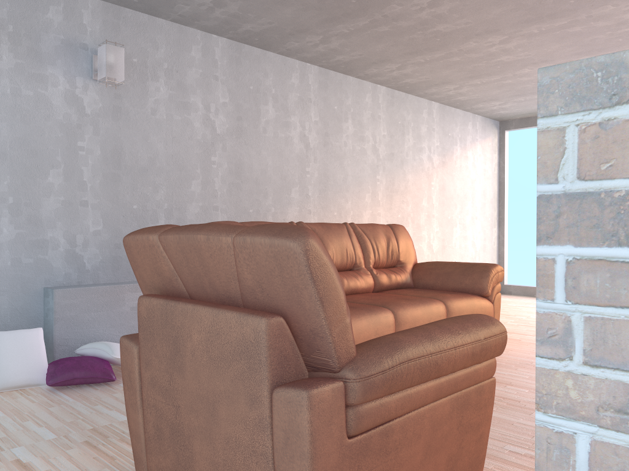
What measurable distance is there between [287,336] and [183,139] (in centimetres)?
317

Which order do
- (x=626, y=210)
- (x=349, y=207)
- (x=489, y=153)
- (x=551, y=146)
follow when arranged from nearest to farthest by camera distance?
1. (x=626, y=210)
2. (x=551, y=146)
3. (x=349, y=207)
4. (x=489, y=153)

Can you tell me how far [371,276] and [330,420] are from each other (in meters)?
2.81

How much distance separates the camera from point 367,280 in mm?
3941

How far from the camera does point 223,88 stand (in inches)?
174

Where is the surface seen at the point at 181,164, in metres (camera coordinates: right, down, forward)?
(-1.02, -0.54, 4.16)

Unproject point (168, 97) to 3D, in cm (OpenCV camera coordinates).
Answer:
(-109, -103, 408)

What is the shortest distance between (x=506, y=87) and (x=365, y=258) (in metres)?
3.07

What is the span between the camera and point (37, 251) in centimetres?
344

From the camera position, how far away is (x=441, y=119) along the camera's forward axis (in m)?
6.73

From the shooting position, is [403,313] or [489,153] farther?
[489,153]

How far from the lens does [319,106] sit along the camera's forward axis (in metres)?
5.21

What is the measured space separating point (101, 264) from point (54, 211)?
0.46m

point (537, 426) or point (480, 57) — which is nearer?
point (537, 426)

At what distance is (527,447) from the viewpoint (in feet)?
7.45

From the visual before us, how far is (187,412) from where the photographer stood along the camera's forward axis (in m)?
1.51

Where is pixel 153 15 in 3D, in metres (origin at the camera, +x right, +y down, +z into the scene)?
(-1.17, -1.61, 3.98)

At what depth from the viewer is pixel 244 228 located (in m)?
1.38

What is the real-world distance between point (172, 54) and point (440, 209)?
3.85 metres

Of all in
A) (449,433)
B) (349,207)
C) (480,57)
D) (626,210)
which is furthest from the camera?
(349,207)

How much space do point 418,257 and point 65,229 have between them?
4034 millimetres

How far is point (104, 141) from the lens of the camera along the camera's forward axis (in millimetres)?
3738
